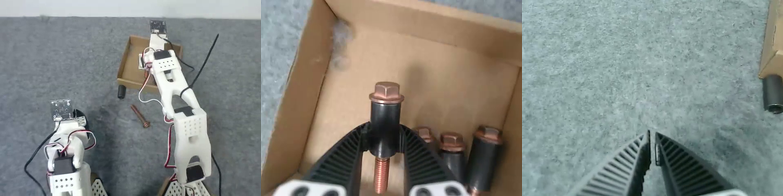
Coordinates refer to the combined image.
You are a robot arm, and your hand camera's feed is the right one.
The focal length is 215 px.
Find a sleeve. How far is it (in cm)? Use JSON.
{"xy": [774, 94], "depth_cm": 19.8}
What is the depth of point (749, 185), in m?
0.17
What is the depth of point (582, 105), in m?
0.20
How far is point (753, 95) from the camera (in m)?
0.21
